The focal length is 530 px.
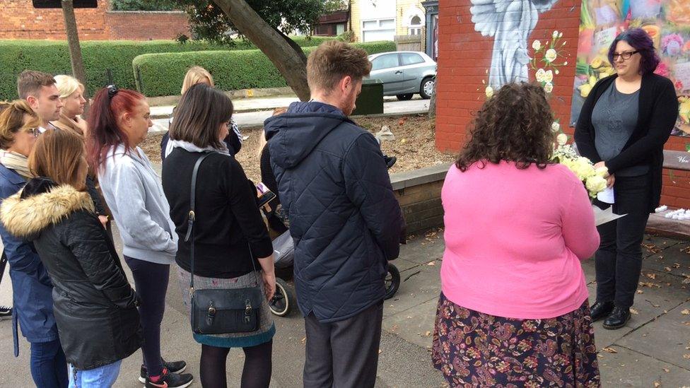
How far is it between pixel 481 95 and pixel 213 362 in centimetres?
558

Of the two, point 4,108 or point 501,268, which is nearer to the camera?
point 501,268

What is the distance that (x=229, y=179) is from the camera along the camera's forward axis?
2309mm

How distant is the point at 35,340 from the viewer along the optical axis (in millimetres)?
2740

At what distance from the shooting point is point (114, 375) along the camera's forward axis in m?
2.63

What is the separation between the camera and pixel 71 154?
2.48 metres

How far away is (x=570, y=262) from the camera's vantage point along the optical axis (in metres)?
2.02

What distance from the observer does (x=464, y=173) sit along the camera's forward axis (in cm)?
204

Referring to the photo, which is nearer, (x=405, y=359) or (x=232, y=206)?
(x=232, y=206)

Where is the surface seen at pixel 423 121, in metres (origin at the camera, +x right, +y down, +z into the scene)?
(1.54, -1.41, 10.30)

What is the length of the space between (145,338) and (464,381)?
1.96 m

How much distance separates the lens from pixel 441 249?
214 inches

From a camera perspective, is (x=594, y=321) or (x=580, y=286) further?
(x=594, y=321)

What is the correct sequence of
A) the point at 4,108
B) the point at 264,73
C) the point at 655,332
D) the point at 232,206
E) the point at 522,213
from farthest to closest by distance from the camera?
the point at 264,73, the point at 655,332, the point at 4,108, the point at 232,206, the point at 522,213

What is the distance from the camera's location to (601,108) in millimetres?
3525

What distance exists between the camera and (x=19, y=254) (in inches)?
106

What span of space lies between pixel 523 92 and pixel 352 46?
76 centimetres

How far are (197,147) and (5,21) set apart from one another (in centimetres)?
2871

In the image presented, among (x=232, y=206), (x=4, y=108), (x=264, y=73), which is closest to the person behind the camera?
(x=232, y=206)

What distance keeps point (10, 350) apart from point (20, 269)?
1.68 meters

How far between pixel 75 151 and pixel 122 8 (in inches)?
1282

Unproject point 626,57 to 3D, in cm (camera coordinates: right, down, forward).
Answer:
(176, -85, 329)

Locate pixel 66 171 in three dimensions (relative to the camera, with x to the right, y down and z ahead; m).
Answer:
(-1.30, -0.11, 2.46)
